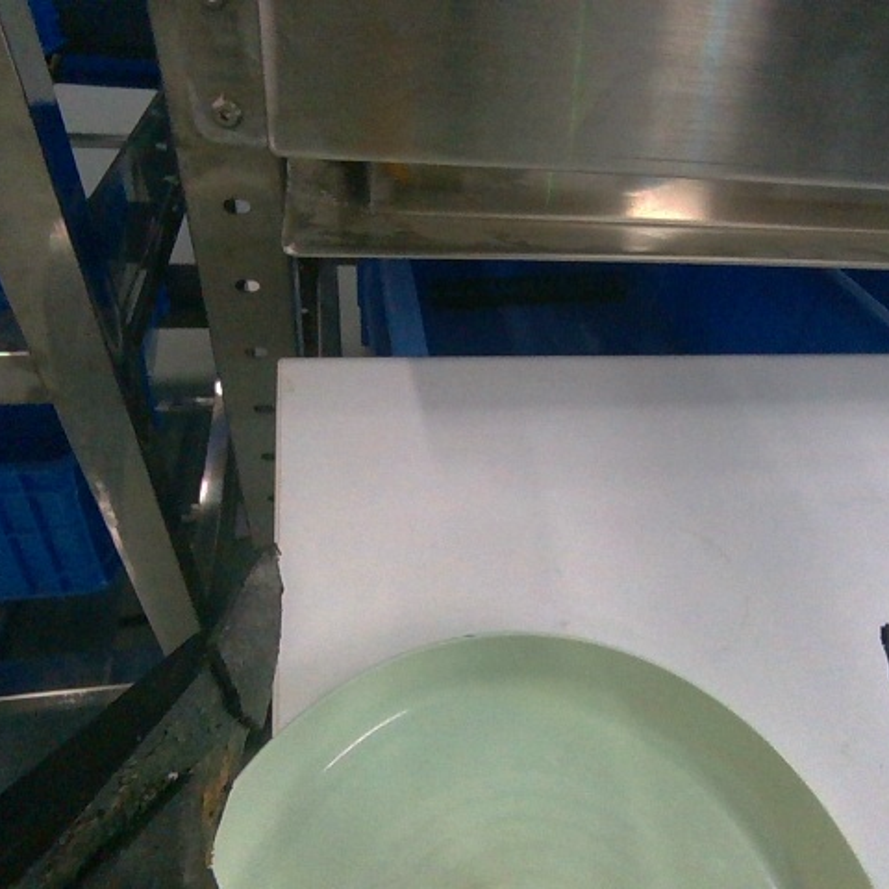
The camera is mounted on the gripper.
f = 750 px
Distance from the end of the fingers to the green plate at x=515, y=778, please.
about 5.8 inches
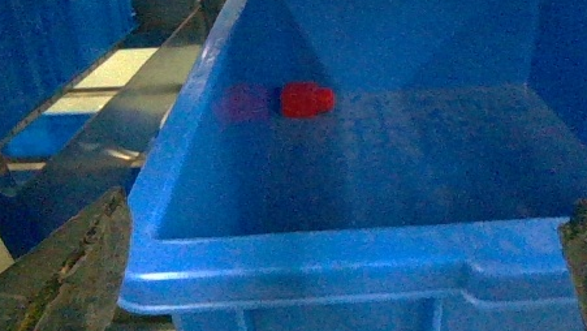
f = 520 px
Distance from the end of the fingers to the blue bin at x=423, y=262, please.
about 2.9 inches
